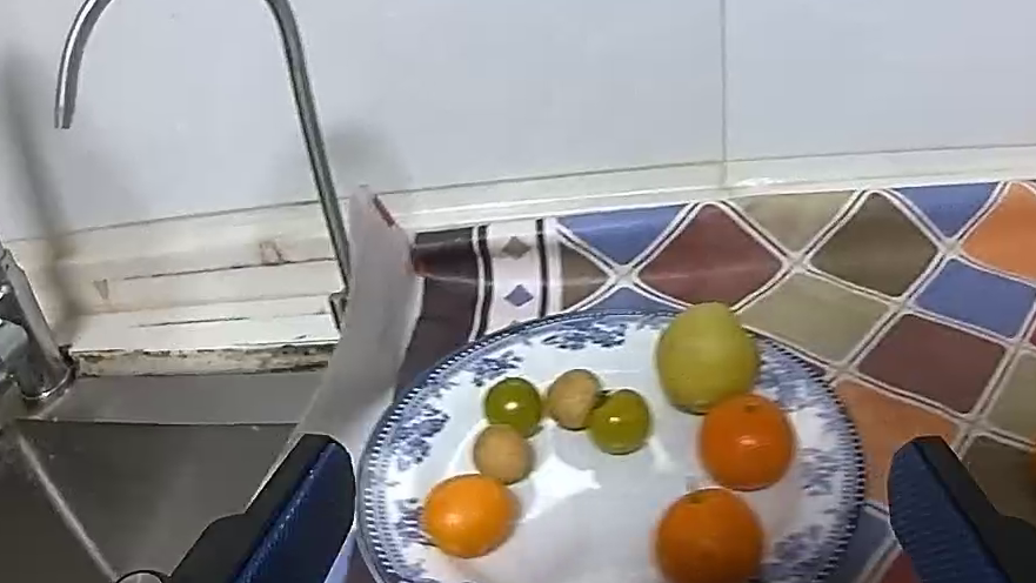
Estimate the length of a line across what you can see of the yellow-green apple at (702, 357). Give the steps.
True size ≈ 4.8 cm
Opposite edges: (658, 380), (751, 332)
Size in pixels = √((751 − 658)² + (380 − 332)²) = 105 px
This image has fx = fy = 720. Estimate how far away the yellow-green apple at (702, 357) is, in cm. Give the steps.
Depth = focal length × true size ÷ size in pixels = 720 × 4.8 ÷ 105 = 32.9 cm
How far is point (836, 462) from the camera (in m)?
0.290
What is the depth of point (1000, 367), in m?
0.348
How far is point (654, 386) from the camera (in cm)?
35.2
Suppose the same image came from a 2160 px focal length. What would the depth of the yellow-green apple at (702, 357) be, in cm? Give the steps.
Depth = focal length × true size ÷ size in pixels = 2160 × 4.8 ÷ 105 = 98.7 cm
